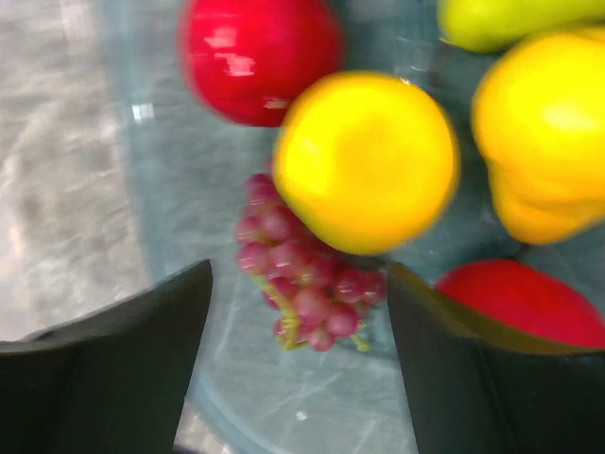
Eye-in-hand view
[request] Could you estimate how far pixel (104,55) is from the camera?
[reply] Pixel (104,55) sits about 0.267 m away.
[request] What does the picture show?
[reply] A gripper with two dark fingers is over a bluish container holding red grapes and other red, yellow and green items that look like fruit.
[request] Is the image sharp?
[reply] No, it's rather blurry
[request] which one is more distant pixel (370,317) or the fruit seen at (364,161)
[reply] I think pixel (370,317).
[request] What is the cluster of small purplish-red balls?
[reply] a bunch of grapes
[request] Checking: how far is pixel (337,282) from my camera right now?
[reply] Roughly 0.194 m from the viewpoint.
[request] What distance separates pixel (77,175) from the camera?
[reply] About 0.309 m.
